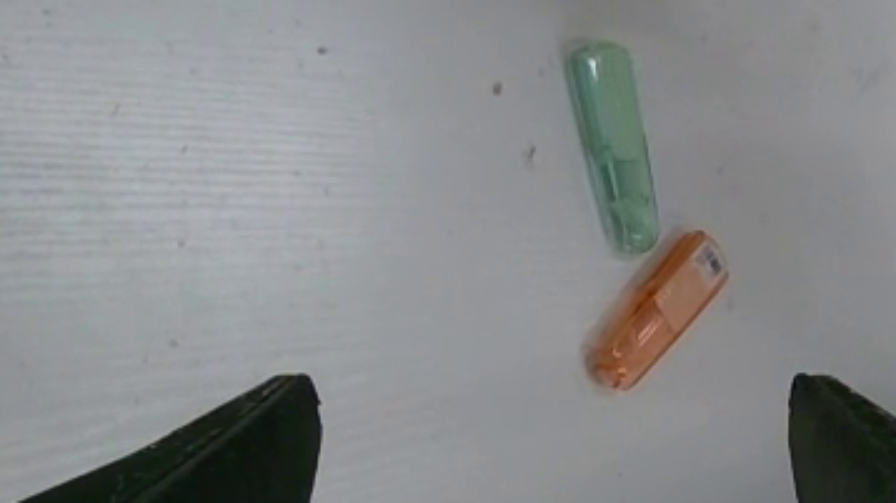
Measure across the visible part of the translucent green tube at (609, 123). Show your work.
Actual span ≈ 8.5 cm
Edge pixels: (595, 44), (633, 254)
Span in the image = sqrt((633 - 595)^2 + (254 - 44)^2) = 213 px
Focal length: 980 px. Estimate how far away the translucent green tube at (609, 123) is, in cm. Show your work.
Distance from the camera = focal length * actual span / span in the image = 980 * 8.5 / 213 = 39.1 cm
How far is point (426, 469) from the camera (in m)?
0.32
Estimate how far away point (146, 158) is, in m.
0.28
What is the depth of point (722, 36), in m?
0.46
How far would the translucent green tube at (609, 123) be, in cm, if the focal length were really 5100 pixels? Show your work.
Distance from the camera = focal length * actual span / span in the image = 5100 * 8.5 / 213 = 203.5 cm
